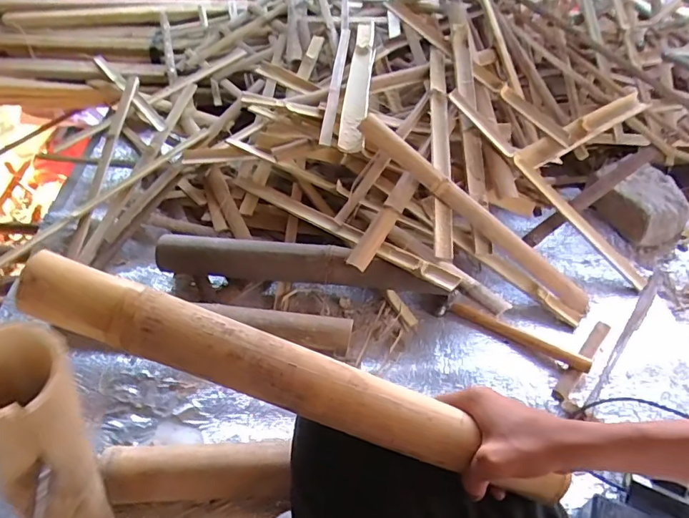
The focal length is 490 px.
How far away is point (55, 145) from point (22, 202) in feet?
0.806

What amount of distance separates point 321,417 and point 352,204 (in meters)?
0.549

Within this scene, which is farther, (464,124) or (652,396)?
(464,124)

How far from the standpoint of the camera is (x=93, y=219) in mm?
985

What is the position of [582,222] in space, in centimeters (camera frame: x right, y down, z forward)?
(46.6, -7.2, 95.4)

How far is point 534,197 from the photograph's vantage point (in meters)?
0.946

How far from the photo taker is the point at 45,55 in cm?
127.8

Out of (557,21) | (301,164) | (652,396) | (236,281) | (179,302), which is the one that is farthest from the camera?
(557,21)

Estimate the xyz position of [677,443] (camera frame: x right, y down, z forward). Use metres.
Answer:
(0.277, 0.154, 0.405)

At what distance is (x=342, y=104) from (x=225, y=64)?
1.481 feet

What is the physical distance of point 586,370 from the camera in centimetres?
76.4

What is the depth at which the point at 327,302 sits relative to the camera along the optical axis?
2.911 feet

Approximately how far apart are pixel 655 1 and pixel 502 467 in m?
1.378

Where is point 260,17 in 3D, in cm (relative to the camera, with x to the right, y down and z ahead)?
(-21.4, -61.6, 124.2)

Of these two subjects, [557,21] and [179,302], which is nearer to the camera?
[179,302]

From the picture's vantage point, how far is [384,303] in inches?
34.66

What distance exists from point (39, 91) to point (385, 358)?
118.5 centimetres

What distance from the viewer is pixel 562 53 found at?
3.602ft

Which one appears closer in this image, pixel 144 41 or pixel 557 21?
pixel 557 21

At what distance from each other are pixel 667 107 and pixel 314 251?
822 mm

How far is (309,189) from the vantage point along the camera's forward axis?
0.992 meters

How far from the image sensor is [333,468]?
0.485m

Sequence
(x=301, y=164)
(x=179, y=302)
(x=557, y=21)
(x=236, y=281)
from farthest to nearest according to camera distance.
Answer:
1. (x=557, y=21)
2. (x=301, y=164)
3. (x=236, y=281)
4. (x=179, y=302)
